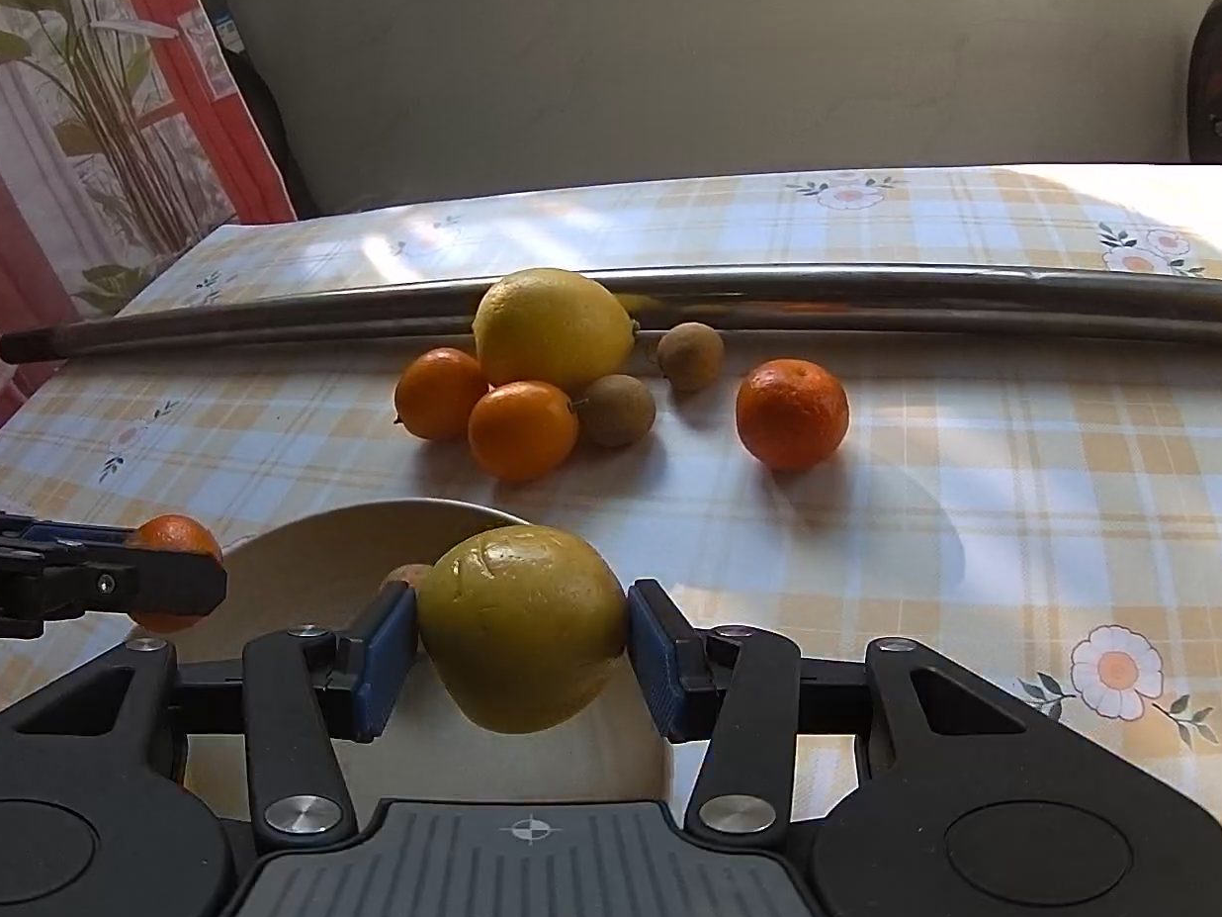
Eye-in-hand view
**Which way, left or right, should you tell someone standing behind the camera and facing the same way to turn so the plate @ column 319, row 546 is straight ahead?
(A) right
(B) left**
(B)

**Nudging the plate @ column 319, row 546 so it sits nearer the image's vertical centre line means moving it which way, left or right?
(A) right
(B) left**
(A)

